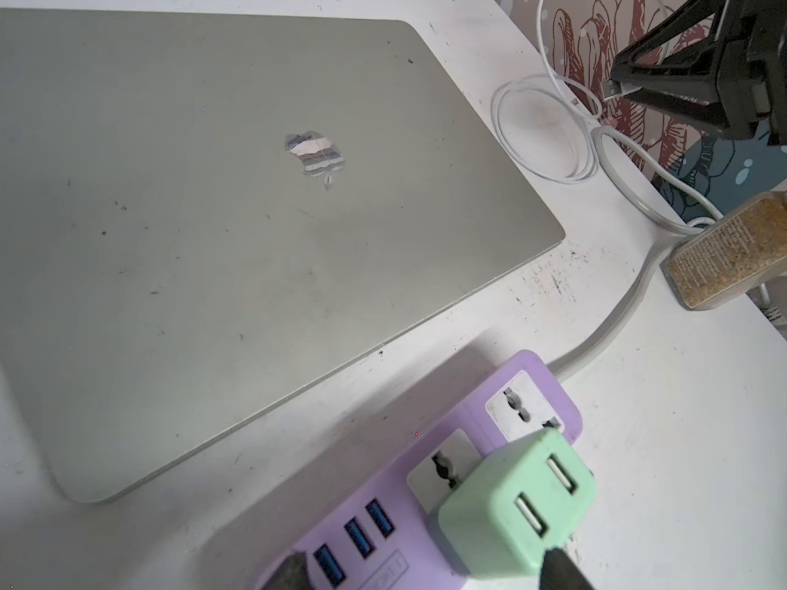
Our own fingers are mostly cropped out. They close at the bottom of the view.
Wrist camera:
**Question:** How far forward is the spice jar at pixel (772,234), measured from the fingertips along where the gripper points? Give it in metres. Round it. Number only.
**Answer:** 0.22

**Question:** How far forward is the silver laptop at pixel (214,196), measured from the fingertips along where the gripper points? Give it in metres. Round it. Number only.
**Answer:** 0.13

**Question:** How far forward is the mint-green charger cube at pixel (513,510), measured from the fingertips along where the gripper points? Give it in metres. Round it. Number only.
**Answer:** 0.02

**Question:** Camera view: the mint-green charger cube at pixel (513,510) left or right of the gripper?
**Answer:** right

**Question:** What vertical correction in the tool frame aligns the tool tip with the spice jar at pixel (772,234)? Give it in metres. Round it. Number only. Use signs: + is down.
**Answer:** -0.02

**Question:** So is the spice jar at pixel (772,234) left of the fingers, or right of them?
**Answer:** right

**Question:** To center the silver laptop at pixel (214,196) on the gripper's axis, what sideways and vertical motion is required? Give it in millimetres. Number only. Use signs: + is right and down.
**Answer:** [-96, -60]

